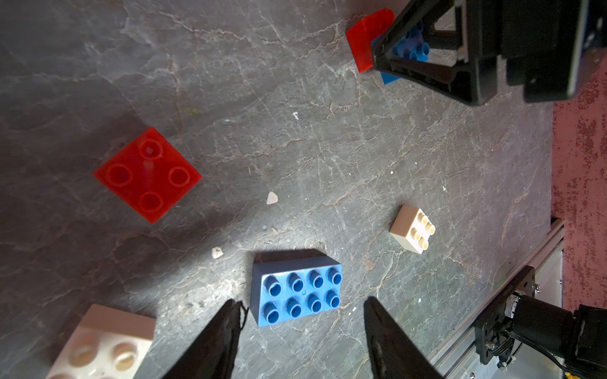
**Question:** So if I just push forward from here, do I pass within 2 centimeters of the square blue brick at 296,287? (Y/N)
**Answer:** N

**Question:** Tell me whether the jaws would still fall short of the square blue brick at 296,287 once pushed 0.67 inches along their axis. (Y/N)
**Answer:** Y

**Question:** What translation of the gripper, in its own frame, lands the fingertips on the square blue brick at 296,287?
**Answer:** left 0.4 centimeters, then down 3.2 centimeters, then forward 3.7 centimeters

